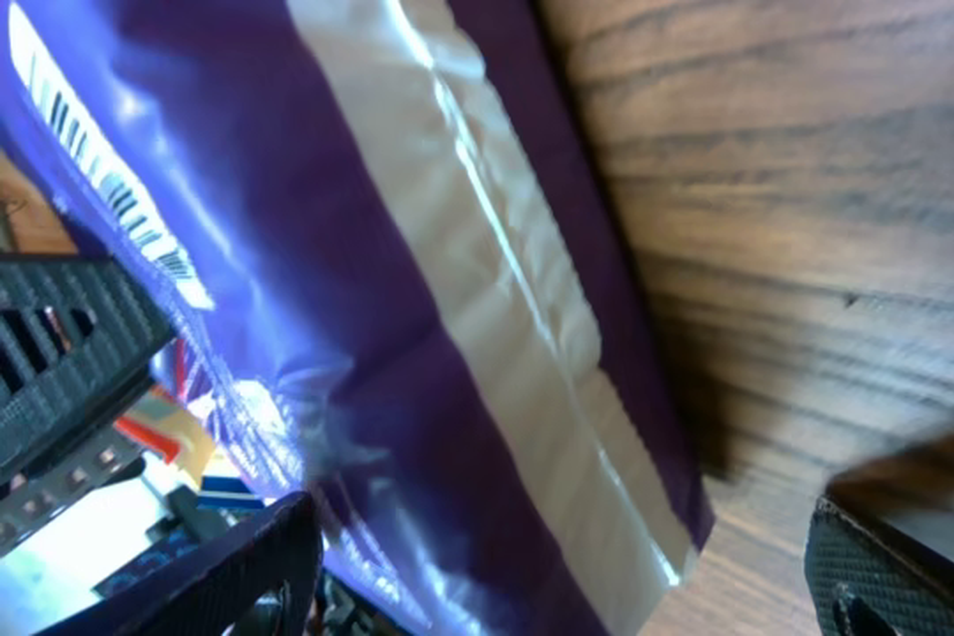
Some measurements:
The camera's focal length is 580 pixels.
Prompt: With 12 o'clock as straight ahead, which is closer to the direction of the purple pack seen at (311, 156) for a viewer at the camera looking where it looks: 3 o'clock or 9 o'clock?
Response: 9 o'clock

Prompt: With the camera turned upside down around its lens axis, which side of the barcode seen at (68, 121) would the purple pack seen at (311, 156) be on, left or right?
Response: left

